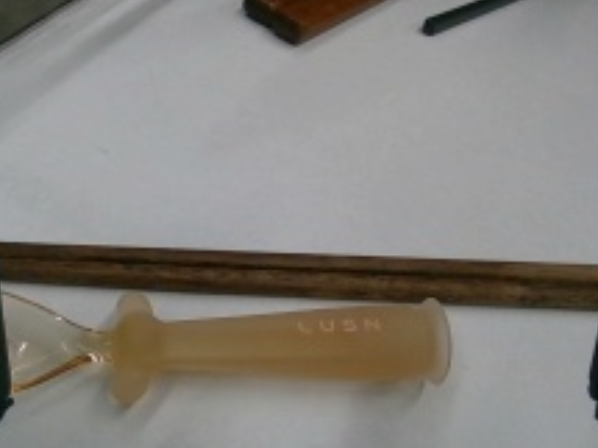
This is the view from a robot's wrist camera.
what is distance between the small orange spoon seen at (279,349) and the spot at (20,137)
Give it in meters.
roughly 0.11 meters
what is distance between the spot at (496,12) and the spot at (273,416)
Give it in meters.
roughly 0.24 meters
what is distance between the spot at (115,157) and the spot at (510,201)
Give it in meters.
roughly 0.13 meters
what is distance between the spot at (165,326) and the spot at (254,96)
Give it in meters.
roughly 0.11 meters
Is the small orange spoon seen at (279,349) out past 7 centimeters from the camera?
Yes.
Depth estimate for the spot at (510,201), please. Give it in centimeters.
The camera is 21 centimeters from the spot at (510,201).
